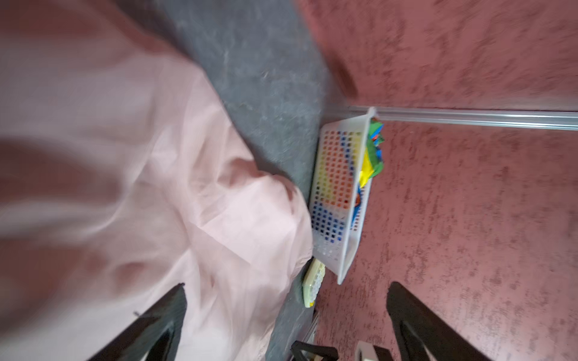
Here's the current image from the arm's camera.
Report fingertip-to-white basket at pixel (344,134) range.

0.366 metres

